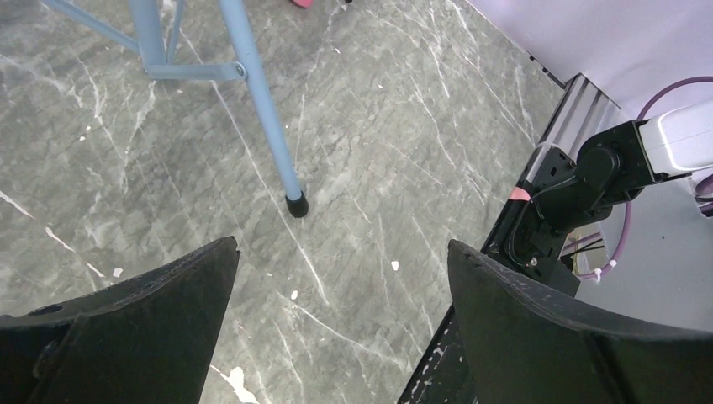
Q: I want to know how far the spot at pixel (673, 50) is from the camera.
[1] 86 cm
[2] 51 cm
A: [2]
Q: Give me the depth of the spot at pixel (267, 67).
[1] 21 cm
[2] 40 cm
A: [2]
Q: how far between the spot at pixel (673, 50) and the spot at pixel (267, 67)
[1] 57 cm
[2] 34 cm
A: [1]
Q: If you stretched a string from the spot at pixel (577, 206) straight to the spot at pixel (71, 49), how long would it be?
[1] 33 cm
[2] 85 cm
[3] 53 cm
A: [3]
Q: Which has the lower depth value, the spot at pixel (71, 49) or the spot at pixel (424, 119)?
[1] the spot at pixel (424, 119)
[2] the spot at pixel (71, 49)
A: [2]
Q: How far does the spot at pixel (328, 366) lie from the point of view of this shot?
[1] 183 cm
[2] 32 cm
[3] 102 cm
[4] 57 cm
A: [2]
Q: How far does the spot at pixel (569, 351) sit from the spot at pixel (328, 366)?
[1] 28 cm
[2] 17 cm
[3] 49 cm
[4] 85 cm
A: [1]
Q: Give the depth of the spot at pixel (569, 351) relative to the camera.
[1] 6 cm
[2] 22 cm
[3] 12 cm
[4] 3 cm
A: [1]
